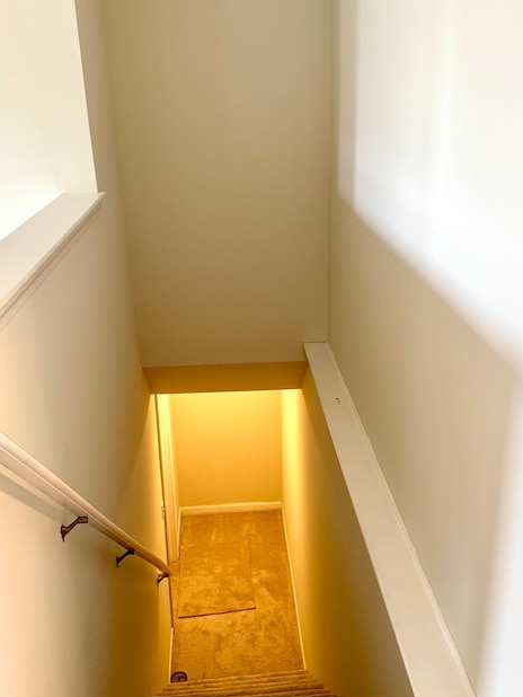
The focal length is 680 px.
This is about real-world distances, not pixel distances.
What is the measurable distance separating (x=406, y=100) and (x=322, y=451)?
2.01 metres

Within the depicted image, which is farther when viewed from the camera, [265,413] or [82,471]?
[265,413]

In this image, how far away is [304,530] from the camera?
476cm

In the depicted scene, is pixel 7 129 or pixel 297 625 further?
pixel 297 625

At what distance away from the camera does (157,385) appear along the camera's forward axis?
14.3ft

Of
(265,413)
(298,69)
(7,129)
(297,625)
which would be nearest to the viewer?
(7,129)

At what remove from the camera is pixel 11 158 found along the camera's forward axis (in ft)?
9.60

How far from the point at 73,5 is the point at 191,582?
4.61 meters

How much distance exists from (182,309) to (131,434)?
798mm

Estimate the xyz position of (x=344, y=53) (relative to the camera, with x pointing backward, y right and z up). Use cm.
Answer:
(-313, 37, 132)

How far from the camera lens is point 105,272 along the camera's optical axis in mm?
3023

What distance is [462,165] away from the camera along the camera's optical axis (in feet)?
5.49

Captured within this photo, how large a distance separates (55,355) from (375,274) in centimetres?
130

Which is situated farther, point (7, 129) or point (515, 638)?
point (7, 129)

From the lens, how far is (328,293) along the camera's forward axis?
12.9ft

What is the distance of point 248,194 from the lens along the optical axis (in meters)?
3.70

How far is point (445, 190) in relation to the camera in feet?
5.96

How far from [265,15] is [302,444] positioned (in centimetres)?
262

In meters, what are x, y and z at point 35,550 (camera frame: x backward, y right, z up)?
(-1.73, -0.58, -0.52)

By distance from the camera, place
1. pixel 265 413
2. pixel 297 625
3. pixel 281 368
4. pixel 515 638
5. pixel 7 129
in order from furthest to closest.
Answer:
pixel 265 413 > pixel 297 625 > pixel 281 368 > pixel 7 129 > pixel 515 638

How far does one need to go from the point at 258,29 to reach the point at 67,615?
2.80m

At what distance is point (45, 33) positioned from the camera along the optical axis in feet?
9.02

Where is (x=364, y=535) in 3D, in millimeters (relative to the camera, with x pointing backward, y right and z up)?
(-2448, 371, -673)
